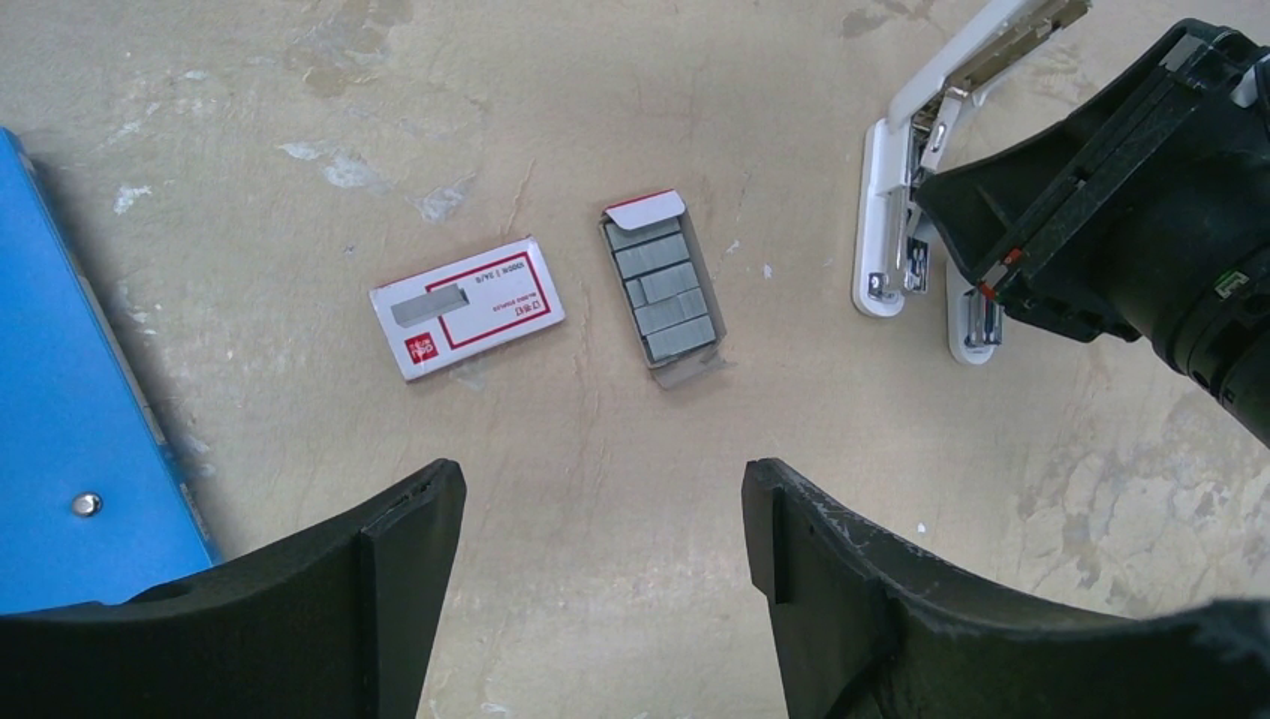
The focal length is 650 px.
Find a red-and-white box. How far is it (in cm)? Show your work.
Location: (482, 300)
Opposite edges: (387, 337), (548, 273)
Size in the image = √((548 − 387)² + (337 − 273)²) = 173 px
Physical size ≈ 6.7 cm
Depth = focal length × physical size / size in the image = 650 × 6.7 / 173 = 25.2 cm
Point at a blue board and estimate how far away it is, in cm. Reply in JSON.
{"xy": [81, 441], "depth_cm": 20.4}
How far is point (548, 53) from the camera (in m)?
0.284
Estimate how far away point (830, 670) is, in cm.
9.4
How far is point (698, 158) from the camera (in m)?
0.308
